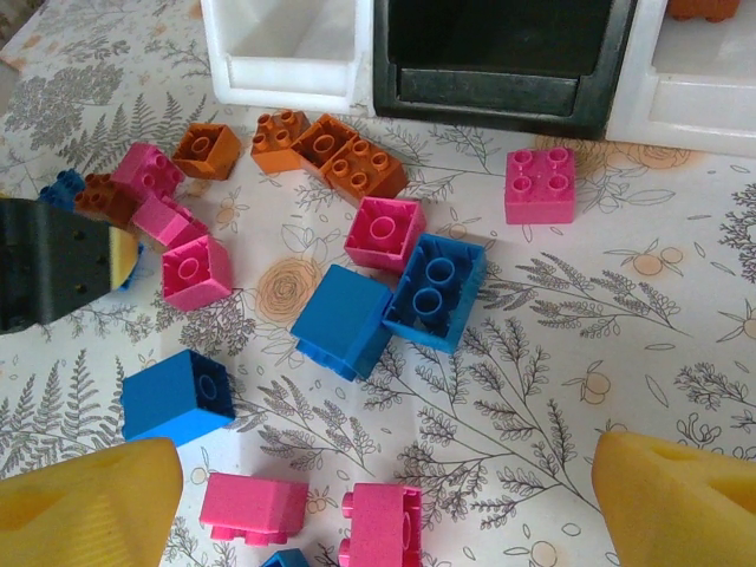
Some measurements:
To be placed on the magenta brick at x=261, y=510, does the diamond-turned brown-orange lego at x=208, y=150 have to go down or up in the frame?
down
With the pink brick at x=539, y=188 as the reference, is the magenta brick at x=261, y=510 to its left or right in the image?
left
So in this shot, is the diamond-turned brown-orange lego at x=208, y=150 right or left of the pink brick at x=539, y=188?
left
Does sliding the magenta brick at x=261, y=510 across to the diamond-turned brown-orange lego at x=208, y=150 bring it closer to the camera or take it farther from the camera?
farther
